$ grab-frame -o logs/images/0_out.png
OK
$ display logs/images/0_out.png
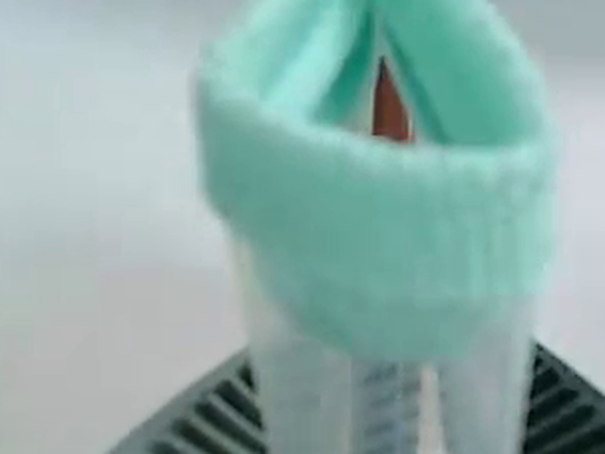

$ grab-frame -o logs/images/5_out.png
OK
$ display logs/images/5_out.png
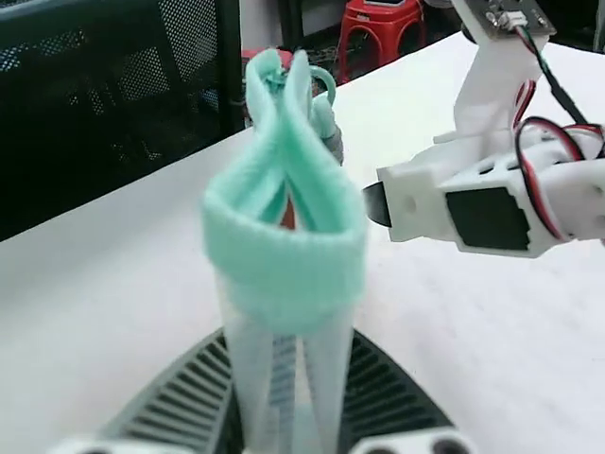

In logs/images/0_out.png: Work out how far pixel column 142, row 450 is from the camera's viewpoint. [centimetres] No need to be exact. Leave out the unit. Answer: 10
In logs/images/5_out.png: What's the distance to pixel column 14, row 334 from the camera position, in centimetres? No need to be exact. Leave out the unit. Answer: 32
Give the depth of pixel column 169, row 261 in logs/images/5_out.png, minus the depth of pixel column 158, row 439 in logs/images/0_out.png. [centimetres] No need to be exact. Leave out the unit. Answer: 25
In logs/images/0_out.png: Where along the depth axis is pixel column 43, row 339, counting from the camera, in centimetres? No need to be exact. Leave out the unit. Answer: 30
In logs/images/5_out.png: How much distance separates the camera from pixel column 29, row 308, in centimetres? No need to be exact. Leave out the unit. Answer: 34
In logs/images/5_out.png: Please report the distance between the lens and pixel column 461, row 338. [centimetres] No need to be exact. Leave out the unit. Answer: 28
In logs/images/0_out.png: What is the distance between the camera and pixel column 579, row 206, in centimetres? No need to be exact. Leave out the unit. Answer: 31
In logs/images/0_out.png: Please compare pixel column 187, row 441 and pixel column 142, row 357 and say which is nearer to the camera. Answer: pixel column 187, row 441
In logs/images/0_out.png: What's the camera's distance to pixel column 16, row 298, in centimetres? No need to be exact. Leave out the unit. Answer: 31
